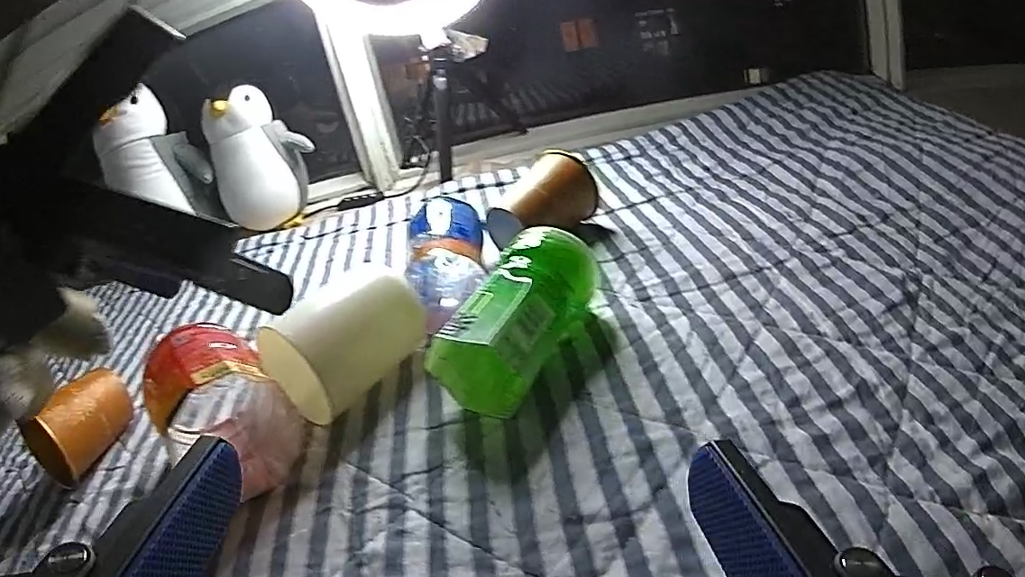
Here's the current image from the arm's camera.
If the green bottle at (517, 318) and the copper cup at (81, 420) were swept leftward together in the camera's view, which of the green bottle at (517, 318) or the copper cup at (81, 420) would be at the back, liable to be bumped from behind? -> the green bottle
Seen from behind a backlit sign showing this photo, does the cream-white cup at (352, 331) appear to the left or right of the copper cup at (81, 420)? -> left
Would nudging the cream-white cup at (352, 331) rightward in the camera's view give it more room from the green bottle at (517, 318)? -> no
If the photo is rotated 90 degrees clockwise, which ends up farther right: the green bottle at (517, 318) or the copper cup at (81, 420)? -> the green bottle
